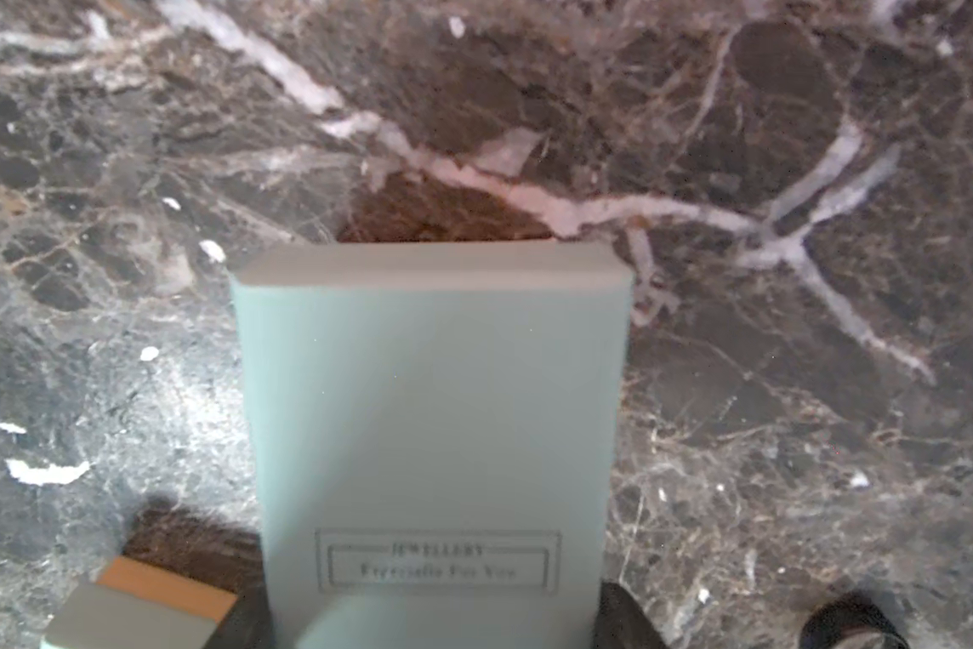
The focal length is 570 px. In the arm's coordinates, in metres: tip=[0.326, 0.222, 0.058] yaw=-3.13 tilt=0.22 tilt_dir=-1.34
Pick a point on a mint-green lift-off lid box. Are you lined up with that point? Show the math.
Mint-green lift-off lid box: pixel (435, 364)
Spot straight below the gripper: (428, 618)
Error right in the picture ≈ 0.001 m
Error up in the picture ≈ 0.046 m
Picture right, in the arm's axes = (cos(yaw), sin(yaw)) = (cos(-3.13), sin(-3.13)) = (-1.000, -0.012)
Picture up, in the arm's axes = (-sin(yaw), cos(yaw)) = (0.012, -1.000)
Move = error right × picture right + error up × picture up = 0.001 × (-1.000, -0.012) + 0.046 × (0.012, -1.000) = (0.000, -0.046) m
Goal = tip + move = (0.326, 0.222) + (0.000, -0.046) = (0.326, 0.176) m
Length of the move = √(0.000² + (-0.046)²) = 0.046 m
Lined up (within 0.02 m)? 0.046 ≥ 0.02, so no
